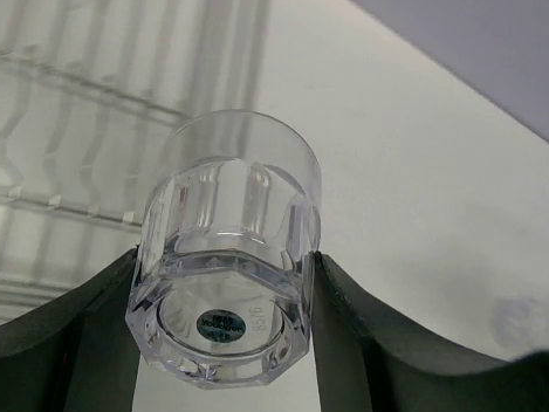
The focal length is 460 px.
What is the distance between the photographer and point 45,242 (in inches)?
14.69

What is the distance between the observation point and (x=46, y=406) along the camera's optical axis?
0.071m

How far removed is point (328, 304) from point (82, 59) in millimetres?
388

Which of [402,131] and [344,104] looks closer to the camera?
[344,104]

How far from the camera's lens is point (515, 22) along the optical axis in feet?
1.959

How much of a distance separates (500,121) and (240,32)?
51.7 cm

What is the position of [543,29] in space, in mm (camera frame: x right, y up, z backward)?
(345, 226, -601)

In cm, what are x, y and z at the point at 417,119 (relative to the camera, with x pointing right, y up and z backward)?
(20.7, 12.5, -67.6)

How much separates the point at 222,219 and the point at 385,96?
56.8cm

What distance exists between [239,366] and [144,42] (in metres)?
0.397

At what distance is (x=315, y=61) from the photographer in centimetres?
57.6

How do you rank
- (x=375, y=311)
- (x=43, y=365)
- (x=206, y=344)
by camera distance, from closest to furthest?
(x=43, y=365)
(x=375, y=311)
(x=206, y=344)

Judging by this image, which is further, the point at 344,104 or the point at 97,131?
the point at 344,104

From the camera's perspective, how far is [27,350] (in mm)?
70

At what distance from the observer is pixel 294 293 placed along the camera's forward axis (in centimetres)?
12.2

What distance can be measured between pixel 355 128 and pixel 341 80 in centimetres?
6.5

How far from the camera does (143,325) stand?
122 mm

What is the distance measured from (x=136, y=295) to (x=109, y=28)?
38.4 centimetres

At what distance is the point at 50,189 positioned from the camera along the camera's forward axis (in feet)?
1.251

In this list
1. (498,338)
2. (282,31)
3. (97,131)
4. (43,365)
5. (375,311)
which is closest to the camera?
(43,365)

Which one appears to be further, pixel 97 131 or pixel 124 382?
pixel 97 131

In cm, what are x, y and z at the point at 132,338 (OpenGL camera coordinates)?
(-3.9, -3.7, -12.4)

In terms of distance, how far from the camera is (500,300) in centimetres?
73.8
